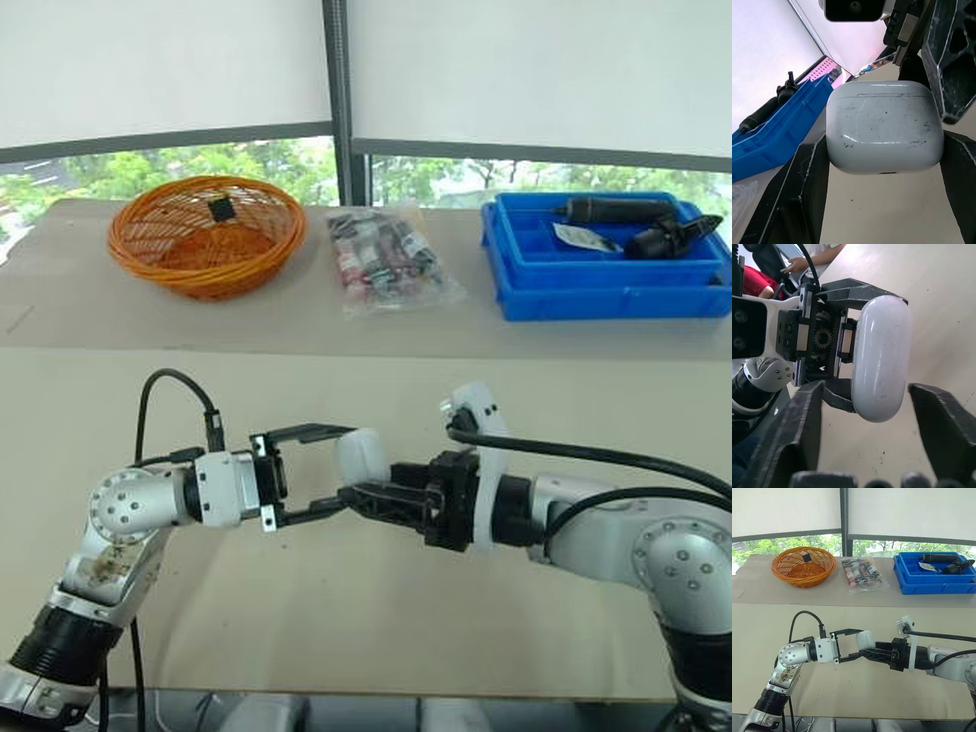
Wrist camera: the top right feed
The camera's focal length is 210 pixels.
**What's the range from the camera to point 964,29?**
2.5in.

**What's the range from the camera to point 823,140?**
3.6in.

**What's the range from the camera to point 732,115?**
32.6in.

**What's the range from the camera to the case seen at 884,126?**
3.3in.

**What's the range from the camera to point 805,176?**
2.7in.

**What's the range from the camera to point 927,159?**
3.2in.

